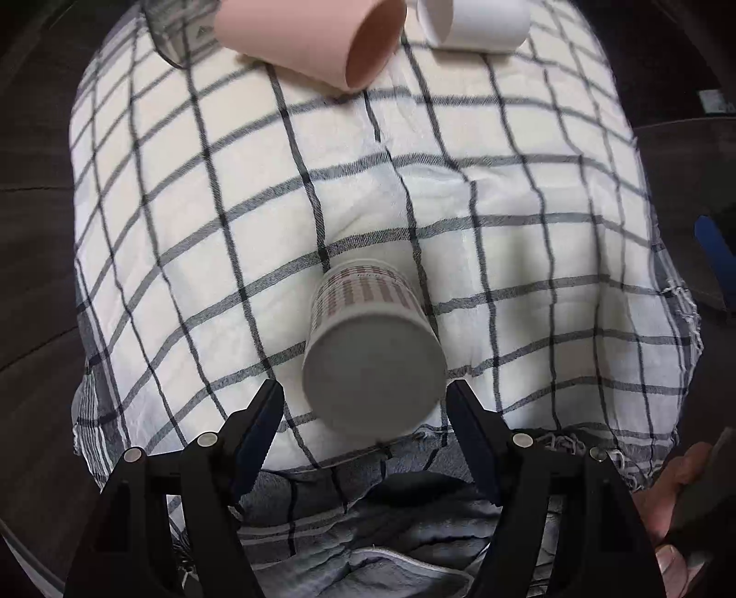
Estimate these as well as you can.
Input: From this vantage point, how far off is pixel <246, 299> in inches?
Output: Approx. 7.0 in.
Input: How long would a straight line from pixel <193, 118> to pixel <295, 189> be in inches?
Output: Approx. 4.1 in.
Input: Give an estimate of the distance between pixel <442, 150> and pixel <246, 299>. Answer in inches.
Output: Approx. 6.4 in.
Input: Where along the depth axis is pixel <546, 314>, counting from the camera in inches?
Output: Approx. 7.4 in.
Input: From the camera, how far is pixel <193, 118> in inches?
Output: Approx. 5.5 in.
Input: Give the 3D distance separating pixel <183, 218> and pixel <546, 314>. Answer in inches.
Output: Approx. 10.9 in.
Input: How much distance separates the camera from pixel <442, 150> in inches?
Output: Approx. 6.2 in.
